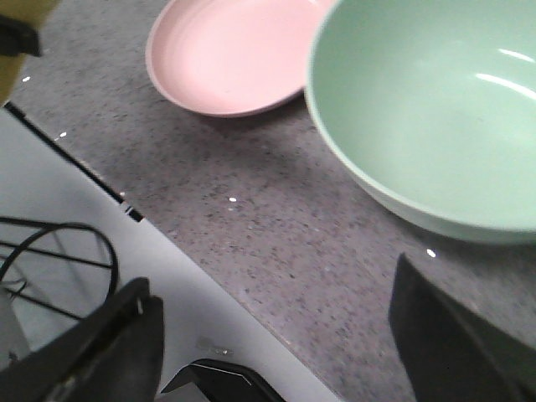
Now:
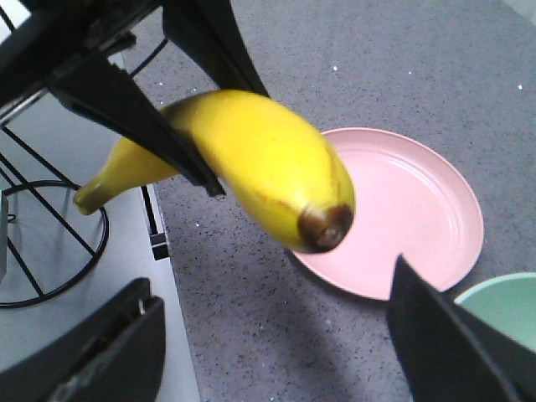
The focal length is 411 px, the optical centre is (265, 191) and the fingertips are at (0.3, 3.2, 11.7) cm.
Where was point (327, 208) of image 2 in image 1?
out of view
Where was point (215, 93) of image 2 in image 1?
out of view
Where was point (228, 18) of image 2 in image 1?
out of view
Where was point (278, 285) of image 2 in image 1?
[209, 148]
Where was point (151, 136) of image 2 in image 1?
out of view
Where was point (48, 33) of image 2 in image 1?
out of view
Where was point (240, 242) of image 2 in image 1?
[160, 138]
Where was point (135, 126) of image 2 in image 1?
out of view
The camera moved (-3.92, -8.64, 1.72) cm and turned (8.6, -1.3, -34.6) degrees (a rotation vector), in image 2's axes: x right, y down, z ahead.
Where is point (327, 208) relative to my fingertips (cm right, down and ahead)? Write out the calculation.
Same point in image 1: out of view, so can't triangulate
Estimated depth ≈ 11.1 cm
Right of the camera = (x − centre x) × depth / focal length = (327 − 265) × 11.1 / 411 = 1.7 cm
Down from the camera = (y − centre y) × depth / focal length = (208 − 191) × 11.1 / 411 = 0.5 cm
Offset = (right, down, depth) − fingertips = (1.7, 0.5, 11.1) − (0.3, 3.2, 11.7) = (1.4, -2.7, -0.6) cm
Between the fingers? no
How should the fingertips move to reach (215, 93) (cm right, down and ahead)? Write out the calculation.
Same point in image 1: out of view, so can't triangulate
Estimated depth ≈ 18.8 cm
Right of the camera = (x − centre x) × depth / focal length = (215 − 265) × 18.8 / 411 = -2.3 cm
Down from the camera = (y − centre y) × depth / focal length = (93 − 191) × 18.8 / 411 = -4.5 cm
Offset = (right, down, depth) − fingertips = (-2.3, -4.5, 18.8) − (0.3, 3.2, 11.7) = (-2.6, -7.7, 7.1) cm
Between the fingers? no
